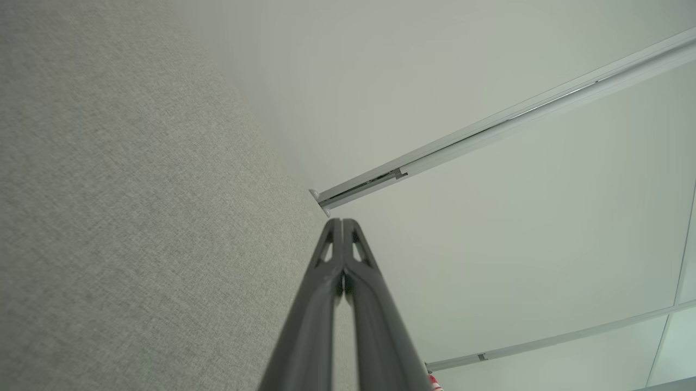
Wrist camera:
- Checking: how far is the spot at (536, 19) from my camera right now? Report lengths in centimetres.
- Approx. 56.7 centimetres
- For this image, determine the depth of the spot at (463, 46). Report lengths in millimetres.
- Approx. 603 millimetres
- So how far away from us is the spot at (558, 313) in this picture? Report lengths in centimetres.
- Approx. 110.2 centimetres
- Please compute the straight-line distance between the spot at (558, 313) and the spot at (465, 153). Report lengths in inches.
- Approx. 35.4 inches
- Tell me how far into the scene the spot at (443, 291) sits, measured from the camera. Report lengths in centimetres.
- Approx. 104.5 centimetres
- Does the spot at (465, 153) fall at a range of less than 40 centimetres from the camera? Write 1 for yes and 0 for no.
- 0
